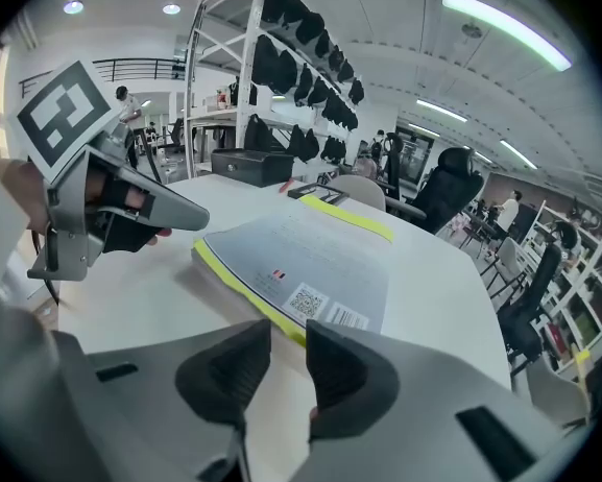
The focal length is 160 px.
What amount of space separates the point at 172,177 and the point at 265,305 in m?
3.05

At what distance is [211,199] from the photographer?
0.29m

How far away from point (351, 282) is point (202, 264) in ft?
0.51

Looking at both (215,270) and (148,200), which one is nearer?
(148,200)

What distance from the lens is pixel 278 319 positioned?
11.3 cm

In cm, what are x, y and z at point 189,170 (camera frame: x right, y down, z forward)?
(-81.8, -53.2, 94.9)

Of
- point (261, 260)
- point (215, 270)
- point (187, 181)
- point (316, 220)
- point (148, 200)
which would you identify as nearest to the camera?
point (148, 200)

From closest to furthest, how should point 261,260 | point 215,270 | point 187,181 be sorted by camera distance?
point 215,270 → point 261,260 → point 187,181

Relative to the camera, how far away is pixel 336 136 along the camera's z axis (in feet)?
5.10

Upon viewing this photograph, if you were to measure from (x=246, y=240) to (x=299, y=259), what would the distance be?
69mm

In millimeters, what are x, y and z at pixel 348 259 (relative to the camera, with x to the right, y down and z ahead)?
(58, 22, 185)

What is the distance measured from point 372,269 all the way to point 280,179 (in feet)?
1.22

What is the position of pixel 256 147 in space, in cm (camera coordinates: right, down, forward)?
(-20.6, -44.4, 66.3)

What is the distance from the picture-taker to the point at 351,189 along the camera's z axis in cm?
67.9

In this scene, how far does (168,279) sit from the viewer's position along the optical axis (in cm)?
12.7

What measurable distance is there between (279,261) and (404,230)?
31.1 centimetres

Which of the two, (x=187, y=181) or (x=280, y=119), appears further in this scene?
(x=280, y=119)

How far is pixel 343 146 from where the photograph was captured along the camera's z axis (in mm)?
1766

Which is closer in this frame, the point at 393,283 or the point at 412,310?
the point at 412,310

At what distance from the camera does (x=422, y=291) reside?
0.586ft

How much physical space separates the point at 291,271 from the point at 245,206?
0.19 meters

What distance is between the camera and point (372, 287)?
5.94 inches

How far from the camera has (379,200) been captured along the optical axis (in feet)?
2.03
